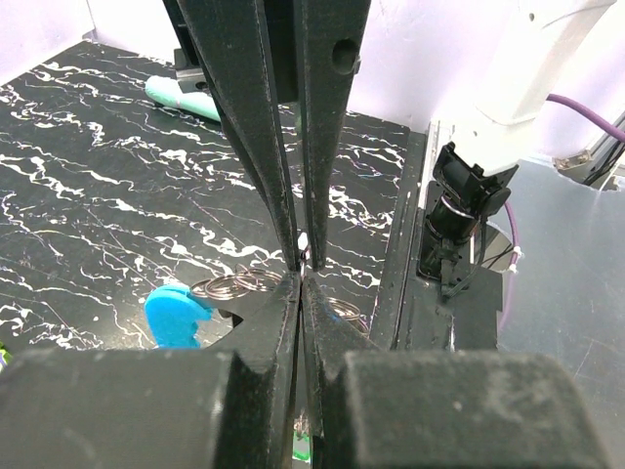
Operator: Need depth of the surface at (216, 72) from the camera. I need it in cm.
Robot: about 10.8 centimetres
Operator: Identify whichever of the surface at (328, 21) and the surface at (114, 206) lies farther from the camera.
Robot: the surface at (114, 206)
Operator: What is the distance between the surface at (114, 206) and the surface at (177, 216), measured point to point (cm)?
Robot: about 8.5 centimetres
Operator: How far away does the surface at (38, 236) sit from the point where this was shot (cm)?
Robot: about 46.7 centimetres
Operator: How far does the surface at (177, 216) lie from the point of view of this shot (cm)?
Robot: about 51.7 centimetres
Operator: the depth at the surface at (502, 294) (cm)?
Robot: about 50.3 centimetres
